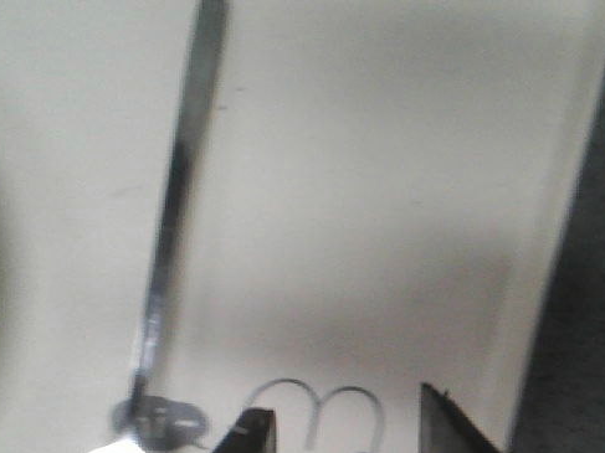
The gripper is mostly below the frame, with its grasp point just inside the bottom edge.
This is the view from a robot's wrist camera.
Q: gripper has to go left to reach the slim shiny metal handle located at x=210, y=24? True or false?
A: True
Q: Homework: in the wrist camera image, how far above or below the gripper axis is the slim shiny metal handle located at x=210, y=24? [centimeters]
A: Up by 7.9 cm
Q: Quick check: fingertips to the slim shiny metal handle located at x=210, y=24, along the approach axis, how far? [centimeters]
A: Approx. 10.9 cm
